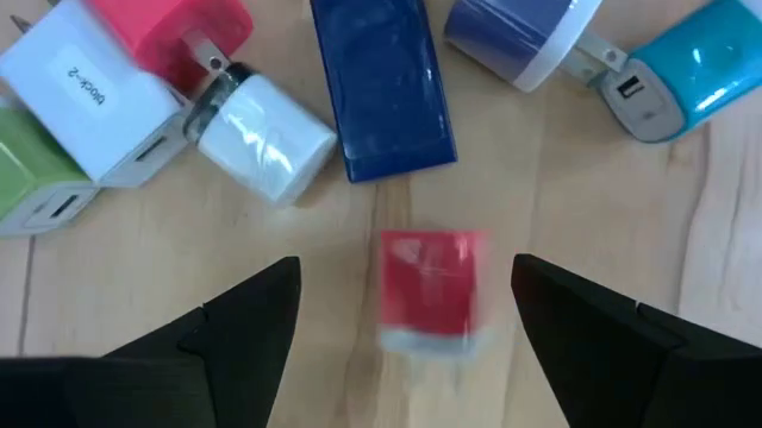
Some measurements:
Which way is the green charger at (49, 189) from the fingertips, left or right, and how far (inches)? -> left 4.3 in
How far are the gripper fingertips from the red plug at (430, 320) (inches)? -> around 0.5 in
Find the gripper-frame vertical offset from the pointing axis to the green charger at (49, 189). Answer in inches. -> up 0.8 in
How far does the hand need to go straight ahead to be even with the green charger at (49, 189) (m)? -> around 0.014 m
